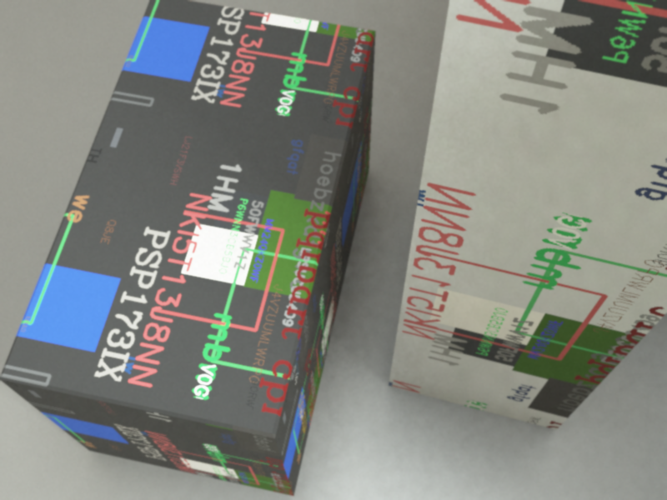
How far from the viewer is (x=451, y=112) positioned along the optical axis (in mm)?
132

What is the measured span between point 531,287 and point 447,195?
37mm

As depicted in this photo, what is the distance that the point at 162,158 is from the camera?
0.713 ft

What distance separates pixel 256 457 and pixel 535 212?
0.328 feet

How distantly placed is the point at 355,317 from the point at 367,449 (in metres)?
0.04

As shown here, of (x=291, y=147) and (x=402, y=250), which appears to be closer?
(x=291, y=147)

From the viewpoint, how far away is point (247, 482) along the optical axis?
0.825 feet

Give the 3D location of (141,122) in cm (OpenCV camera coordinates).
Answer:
(-5.0, -3.3, 22.2)

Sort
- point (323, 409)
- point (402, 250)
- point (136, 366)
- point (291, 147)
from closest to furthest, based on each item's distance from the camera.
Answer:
point (136, 366)
point (291, 147)
point (323, 409)
point (402, 250)

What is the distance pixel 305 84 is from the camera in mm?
227

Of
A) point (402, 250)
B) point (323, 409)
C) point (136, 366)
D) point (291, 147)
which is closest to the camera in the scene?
point (136, 366)

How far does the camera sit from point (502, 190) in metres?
0.15

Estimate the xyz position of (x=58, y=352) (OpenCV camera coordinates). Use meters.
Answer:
(-0.063, 0.024, 0.195)

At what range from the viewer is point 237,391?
0.19 m

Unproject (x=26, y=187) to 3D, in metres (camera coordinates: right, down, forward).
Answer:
(-0.110, -0.022, 0.304)

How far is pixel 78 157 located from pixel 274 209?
0.13 meters

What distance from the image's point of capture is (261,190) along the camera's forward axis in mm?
213

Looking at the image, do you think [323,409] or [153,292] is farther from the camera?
[323,409]

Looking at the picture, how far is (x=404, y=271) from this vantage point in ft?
0.94

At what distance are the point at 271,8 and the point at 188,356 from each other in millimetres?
187

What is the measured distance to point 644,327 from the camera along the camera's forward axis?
18.1 centimetres

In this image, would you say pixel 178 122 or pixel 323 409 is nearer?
pixel 178 122

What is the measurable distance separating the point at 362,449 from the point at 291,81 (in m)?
0.11
